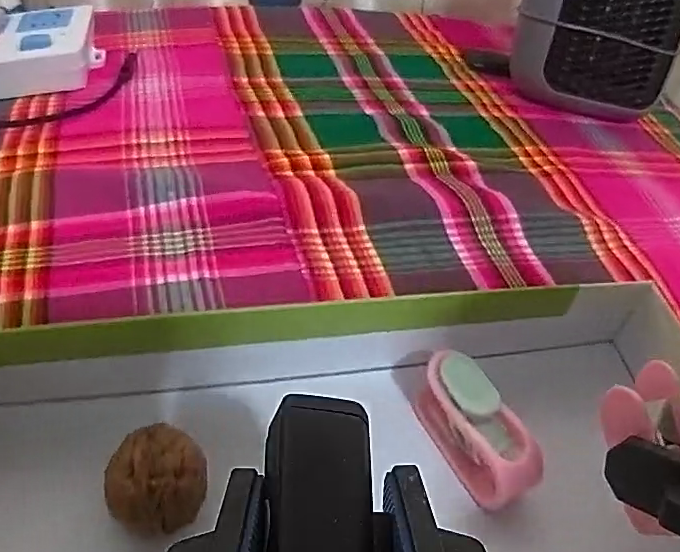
Q: Guess how far point x=111, y=256 is from the lens. Report lengths in m. Answer in a sentence.
A: The depth at point x=111, y=256 is 0.228 metres.
Q: What is the direct line distance between point x=52, y=180 and point x=395, y=150 (m)? Answer in a sentence.
A: Between point x=52, y=180 and point x=395, y=150, the distance is 0.166 metres.
Q: Between point x=111, y=256 and point x=199, y=479, how far is it (m)? Answer in a sentence.
A: Taking depth into account, point x=199, y=479 and point x=111, y=256 are 0.110 metres apart.
Q: What's the length of the vector from point x=260, y=17 to point x=627, y=502 (m)? Answer in a sentence.
A: The 3D distance between point x=260, y=17 and point x=627, y=502 comes to 0.395 metres.
Q: Where along the depth axis is point x=260, y=17, counting from the camera (m)? Answer in a sentence.
A: Seen from the camera, point x=260, y=17 lies at a depth of 0.420 metres.
